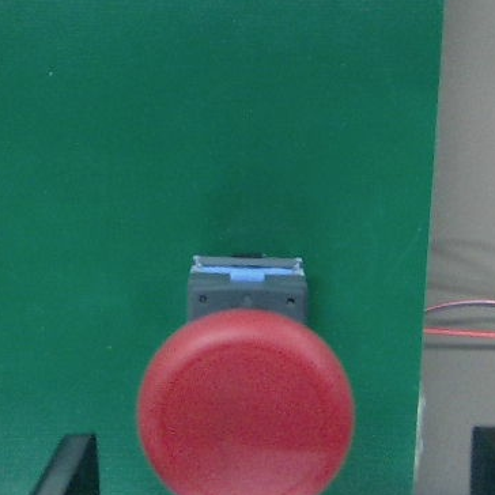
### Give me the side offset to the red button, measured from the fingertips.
left 0.9 cm

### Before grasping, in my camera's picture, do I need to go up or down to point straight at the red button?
up

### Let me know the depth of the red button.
~13.7 cm

